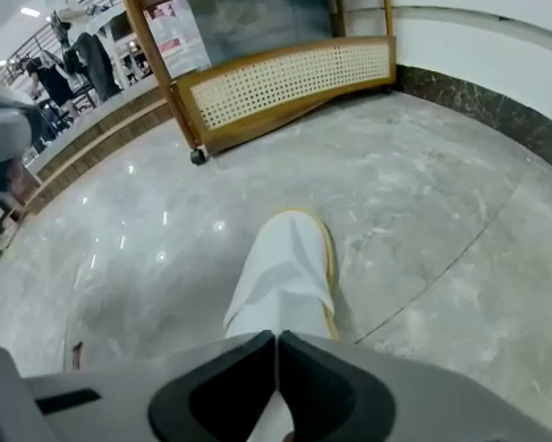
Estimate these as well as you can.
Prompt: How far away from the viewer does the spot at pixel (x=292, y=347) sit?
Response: approximately 86 mm

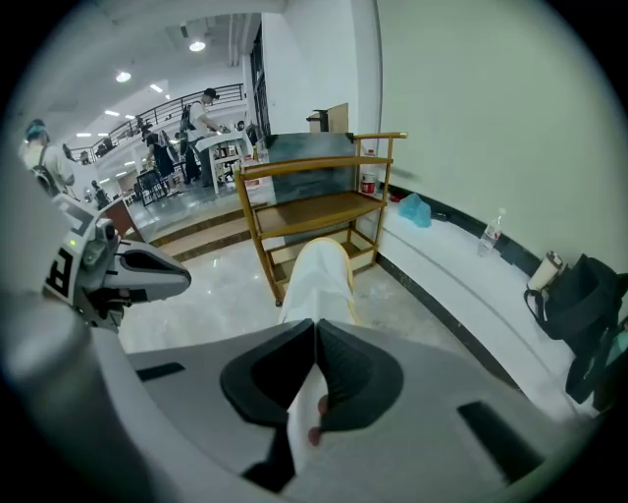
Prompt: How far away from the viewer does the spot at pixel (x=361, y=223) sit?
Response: approximately 1035 mm

